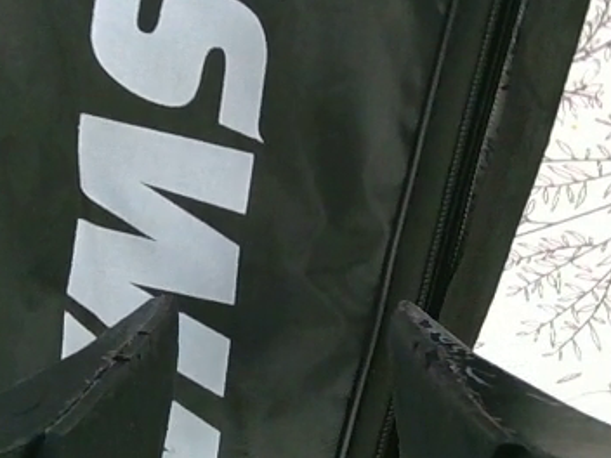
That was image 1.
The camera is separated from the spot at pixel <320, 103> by 18.9 centimetres.
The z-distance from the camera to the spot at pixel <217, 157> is 18.9 centimetres.
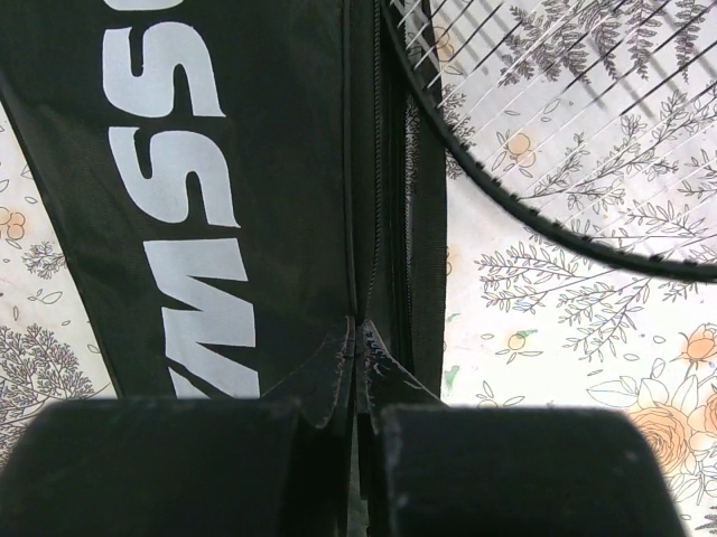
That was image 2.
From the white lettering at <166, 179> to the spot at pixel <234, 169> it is 2.8 centimetres.
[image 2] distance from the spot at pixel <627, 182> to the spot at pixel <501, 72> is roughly 7.7 centimetres
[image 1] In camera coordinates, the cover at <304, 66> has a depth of 18.8 centimetres.
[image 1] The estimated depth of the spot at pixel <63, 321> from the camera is 18.8 centimetres.
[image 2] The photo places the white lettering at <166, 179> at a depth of 17.1 centimetres.
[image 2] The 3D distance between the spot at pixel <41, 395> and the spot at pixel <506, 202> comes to 25.1 centimetres.
